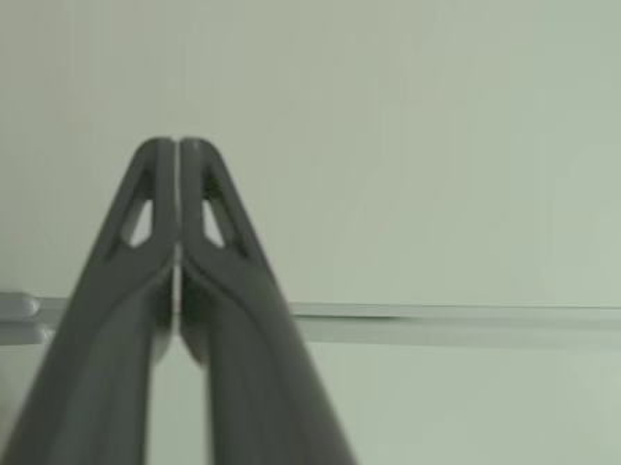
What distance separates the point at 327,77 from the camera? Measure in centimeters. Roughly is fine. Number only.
65
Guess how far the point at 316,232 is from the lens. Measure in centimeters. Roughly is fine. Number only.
81
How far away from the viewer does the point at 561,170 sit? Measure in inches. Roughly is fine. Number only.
30
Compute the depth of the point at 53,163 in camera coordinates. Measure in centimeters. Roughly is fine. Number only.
71
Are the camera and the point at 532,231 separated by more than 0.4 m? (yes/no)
Yes
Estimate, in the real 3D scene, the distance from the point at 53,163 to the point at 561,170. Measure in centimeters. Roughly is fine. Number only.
53
